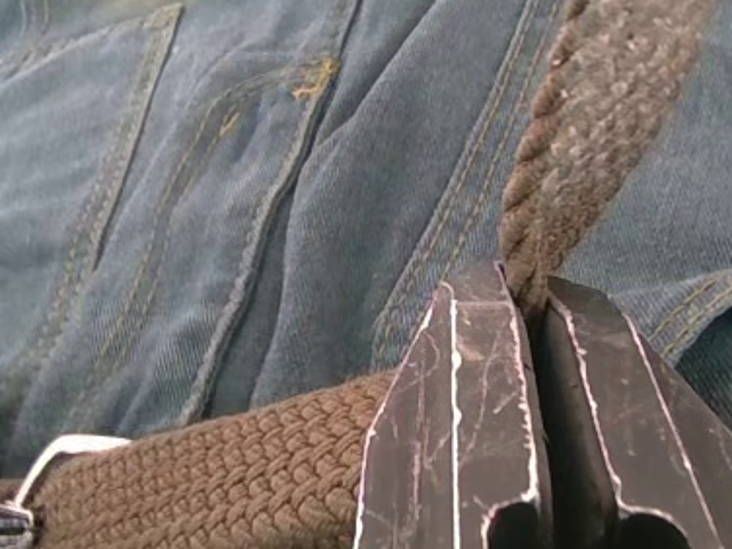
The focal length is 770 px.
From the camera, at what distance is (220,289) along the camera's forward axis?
0.696 feet

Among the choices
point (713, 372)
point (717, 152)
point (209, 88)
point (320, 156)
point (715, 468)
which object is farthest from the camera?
point (209, 88)

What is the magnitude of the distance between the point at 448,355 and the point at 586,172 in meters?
0.030

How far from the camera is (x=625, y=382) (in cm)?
7.0

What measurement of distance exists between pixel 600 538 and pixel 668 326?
8.2cm

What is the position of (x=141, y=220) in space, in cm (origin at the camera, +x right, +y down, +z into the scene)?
(-7.0, -1.7, 24.9)

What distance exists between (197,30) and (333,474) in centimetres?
23.3

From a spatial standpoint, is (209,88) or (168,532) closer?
(168,532)

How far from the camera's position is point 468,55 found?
0.723 ft

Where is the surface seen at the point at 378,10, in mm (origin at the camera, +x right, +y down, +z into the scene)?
(4, -89, 252)

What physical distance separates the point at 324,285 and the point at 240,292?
0.089 feet

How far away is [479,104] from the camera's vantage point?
212mm

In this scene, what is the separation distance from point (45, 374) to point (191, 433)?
0.276ft

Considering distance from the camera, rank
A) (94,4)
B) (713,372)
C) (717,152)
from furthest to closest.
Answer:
(94,4) → (717,152) → (713,372)

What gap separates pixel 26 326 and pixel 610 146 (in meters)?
0.209

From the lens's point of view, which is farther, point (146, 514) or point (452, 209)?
point (452, 209)

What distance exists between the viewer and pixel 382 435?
2.79 inches

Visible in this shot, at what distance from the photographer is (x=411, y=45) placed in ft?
0.752

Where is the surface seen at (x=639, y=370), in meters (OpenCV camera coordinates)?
(0.026, 0.009, 0.071)

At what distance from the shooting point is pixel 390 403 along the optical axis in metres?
0.074

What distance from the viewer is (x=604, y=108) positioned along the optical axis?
0.083m

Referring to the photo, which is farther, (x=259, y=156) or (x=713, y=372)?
(x=259, y=156)

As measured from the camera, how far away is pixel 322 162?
0.717ft
